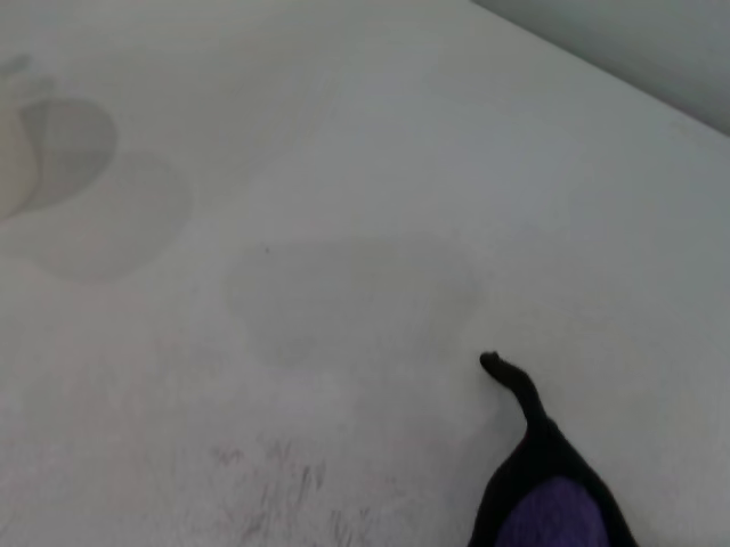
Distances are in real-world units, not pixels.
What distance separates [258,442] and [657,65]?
11.14 inches

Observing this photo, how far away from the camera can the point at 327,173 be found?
0.331m

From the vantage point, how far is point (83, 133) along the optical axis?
349 mm

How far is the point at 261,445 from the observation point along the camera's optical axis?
0.253 metres

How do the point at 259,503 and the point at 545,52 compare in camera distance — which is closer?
the point at 259,503

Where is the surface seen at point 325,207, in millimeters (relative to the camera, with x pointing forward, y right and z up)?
(318, -22, 31)

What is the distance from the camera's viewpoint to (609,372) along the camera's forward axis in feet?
0.877

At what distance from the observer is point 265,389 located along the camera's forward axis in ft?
0.872

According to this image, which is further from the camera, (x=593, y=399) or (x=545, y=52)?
(x=545, y=52)

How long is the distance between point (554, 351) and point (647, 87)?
0.185 meters

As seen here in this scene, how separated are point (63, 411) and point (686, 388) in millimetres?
234

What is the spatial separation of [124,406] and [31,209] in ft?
0.386

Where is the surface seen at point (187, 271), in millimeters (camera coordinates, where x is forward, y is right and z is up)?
(299, -80, 1)

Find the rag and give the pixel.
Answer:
(550, 511)

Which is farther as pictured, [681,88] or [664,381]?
[681,88]

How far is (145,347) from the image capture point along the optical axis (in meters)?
0.277

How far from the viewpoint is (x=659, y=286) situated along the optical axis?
0.290 metres

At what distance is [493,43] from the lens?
1.263 feet
